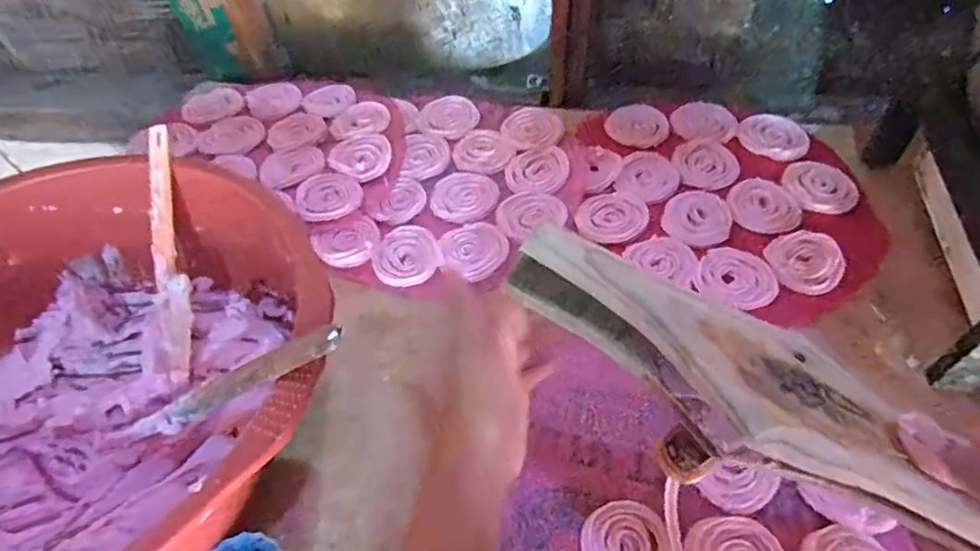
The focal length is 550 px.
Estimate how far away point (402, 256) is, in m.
0.584
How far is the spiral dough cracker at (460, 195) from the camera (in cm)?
64.3
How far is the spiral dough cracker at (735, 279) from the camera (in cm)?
55.2
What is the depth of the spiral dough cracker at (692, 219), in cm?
60.3
